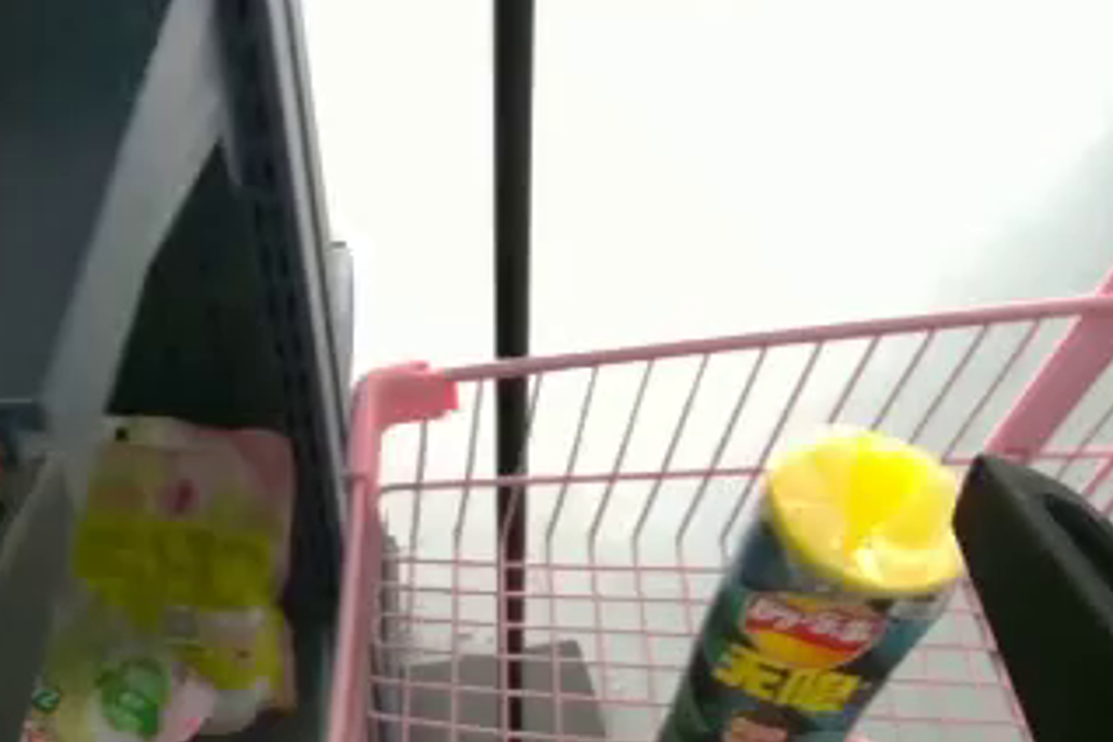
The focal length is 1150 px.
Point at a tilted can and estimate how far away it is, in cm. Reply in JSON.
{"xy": [792, 663], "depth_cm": 40.7}
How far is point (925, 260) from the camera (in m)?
1.886
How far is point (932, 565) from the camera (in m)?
0.359
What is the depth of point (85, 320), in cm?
25.4
